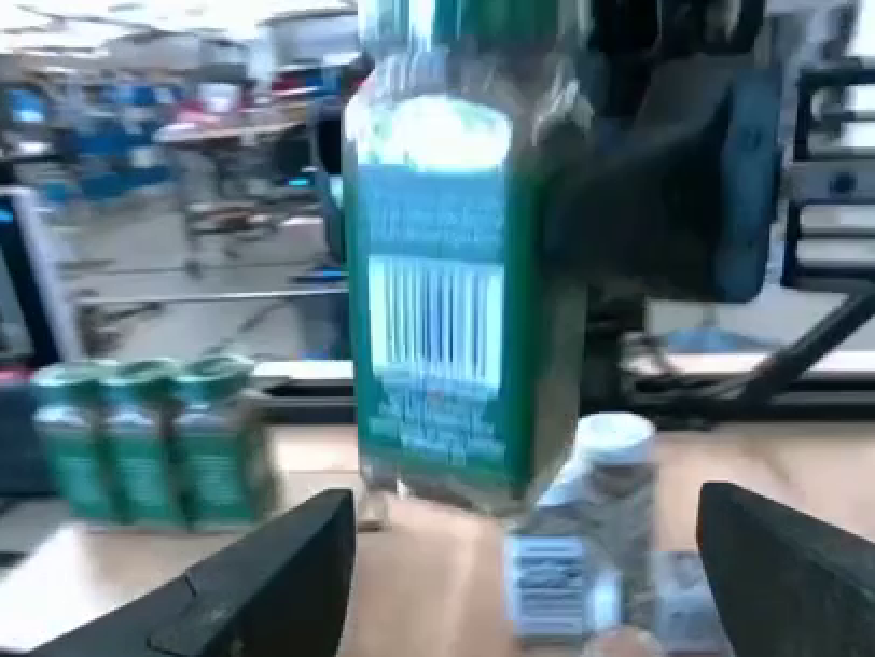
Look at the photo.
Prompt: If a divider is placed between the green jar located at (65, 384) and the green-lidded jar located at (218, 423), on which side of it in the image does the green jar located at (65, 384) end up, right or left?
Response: left

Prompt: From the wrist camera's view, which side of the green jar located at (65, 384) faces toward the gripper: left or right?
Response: right

